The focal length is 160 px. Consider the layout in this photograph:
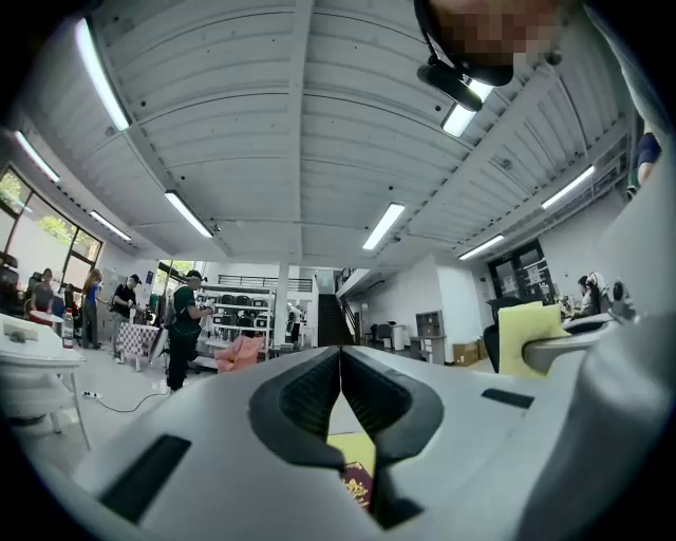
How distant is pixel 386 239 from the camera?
3362 millimetres

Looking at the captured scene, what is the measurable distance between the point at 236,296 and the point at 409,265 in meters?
4.66

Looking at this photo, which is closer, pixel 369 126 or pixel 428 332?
pixel 369 126

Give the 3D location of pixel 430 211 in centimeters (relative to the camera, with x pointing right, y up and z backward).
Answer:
(145.7, 91.1, -222.7)

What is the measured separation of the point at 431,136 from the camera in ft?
4.16

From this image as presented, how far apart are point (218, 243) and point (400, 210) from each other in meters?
3.61

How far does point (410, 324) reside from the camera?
4304 millimetres

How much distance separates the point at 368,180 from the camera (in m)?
1.92

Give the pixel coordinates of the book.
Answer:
(357, 487)

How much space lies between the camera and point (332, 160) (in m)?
1.64

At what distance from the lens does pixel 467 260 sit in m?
3.94

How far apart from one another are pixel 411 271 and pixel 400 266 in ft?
1.13

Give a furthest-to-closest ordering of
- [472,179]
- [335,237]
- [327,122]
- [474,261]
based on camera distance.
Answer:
[474,261], [335,237], [472,179], [327,122]

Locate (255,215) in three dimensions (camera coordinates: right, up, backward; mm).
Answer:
(-1420, 939, -2485)

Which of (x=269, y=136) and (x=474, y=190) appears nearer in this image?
(x=269, y=136)

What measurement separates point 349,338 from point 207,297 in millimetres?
4881

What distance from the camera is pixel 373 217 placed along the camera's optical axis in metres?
2.66

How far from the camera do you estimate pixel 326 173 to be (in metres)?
1.82
